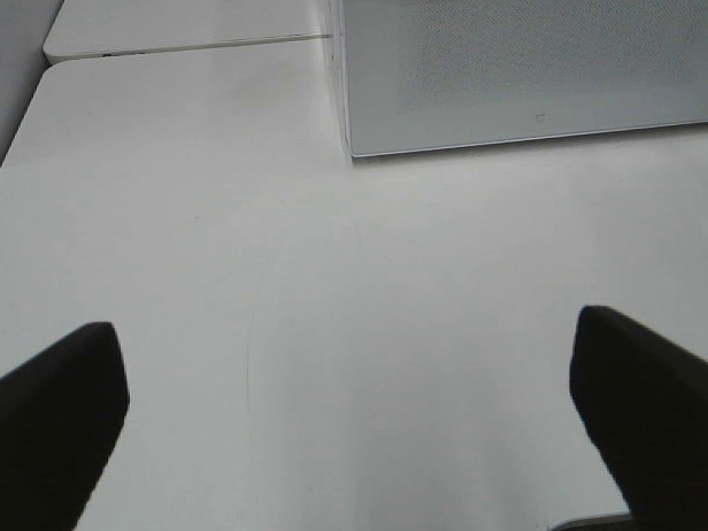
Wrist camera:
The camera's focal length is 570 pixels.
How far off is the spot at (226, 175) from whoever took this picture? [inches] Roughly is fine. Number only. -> 21
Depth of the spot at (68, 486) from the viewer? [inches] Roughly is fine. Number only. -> 4
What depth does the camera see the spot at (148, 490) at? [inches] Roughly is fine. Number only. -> 14
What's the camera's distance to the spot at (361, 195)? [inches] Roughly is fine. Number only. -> 20
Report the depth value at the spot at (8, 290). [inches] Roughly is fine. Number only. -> 18
